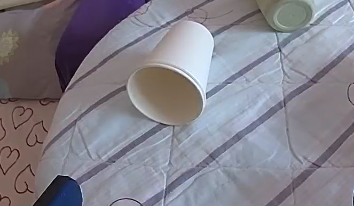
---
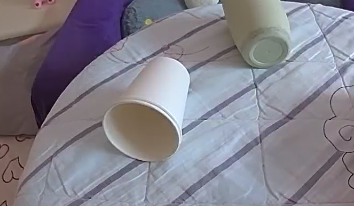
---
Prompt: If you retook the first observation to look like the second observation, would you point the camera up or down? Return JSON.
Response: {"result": "up"}

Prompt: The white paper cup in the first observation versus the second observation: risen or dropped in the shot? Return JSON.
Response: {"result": "risen"}

